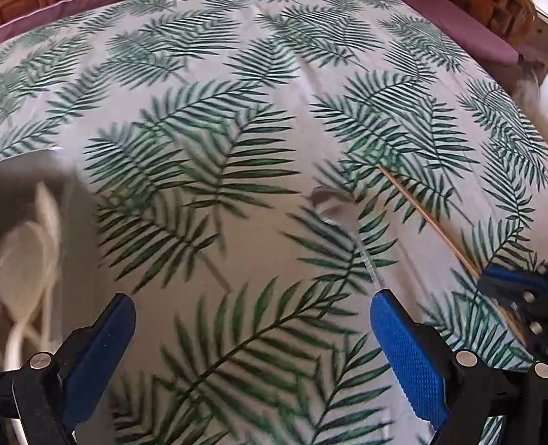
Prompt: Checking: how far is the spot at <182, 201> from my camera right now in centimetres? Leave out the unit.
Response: 21.3

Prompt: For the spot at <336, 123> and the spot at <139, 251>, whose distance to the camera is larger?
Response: spot at <336, 123>

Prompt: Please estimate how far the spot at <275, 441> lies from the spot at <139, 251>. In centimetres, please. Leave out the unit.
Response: 14.4

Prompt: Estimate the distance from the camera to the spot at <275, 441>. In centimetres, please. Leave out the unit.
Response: 14.3

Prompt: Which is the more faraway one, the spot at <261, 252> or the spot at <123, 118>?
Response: spot at <123, 118>

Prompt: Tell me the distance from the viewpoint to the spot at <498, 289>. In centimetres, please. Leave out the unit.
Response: 17.7

